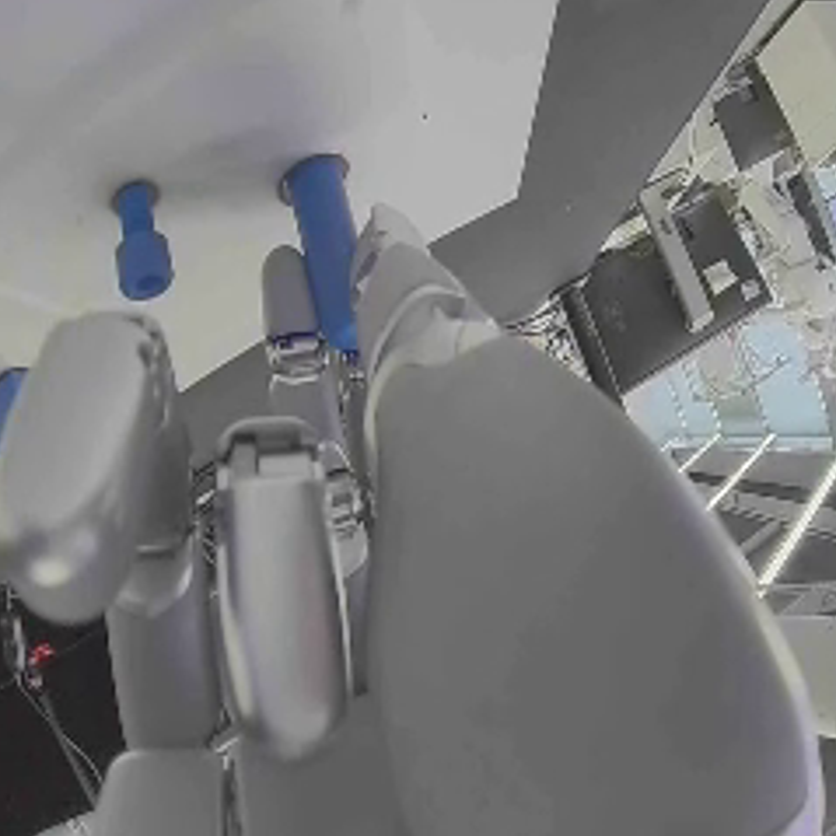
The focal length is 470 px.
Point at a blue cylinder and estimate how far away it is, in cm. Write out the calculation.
Pixel: (145, 253)
Edges: (128, 187), (150, 297)
Span in pixels = sqrt((150 - 128)^2 + (297 - 187)^2) = 112 px
Actual span: about 2.2 cm
Depth = focal length * actual span / span in pixels = 470 * 2.2 / 112 = 9.2 cm
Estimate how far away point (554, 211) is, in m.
0.307
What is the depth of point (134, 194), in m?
0.089
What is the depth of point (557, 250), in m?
0.406
